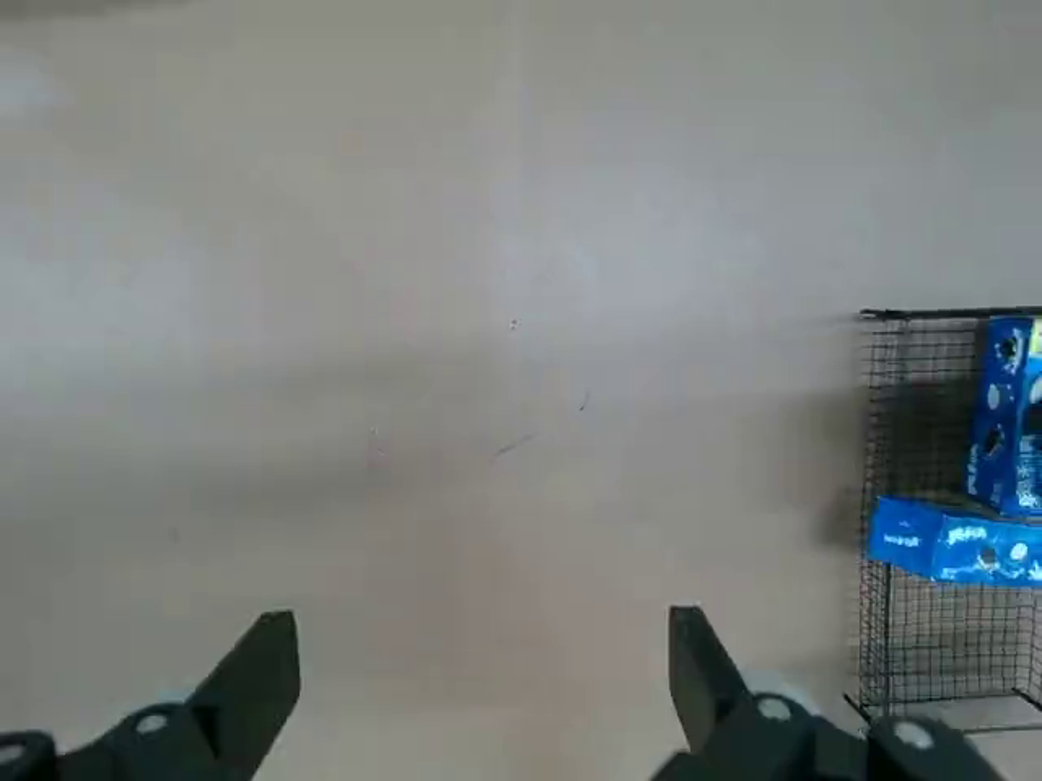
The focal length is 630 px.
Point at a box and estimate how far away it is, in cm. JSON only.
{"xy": [1003, 464], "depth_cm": 55.1}
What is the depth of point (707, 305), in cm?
57.8
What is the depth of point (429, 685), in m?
0.620
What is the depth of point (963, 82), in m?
0.558
